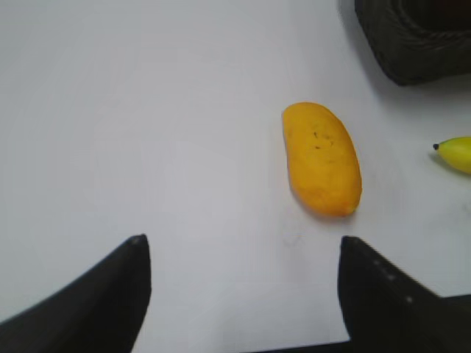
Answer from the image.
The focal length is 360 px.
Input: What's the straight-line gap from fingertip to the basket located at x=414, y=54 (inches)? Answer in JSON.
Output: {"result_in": 13.5}
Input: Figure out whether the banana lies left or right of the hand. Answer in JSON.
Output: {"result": "right"}
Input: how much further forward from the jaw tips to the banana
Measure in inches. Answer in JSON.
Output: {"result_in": 10.0}
